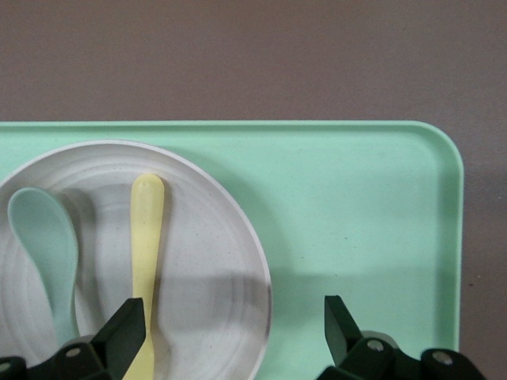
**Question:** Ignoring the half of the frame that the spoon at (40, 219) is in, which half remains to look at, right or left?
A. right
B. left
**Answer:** A.

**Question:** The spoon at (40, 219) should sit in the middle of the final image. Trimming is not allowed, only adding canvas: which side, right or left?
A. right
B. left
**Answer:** B.

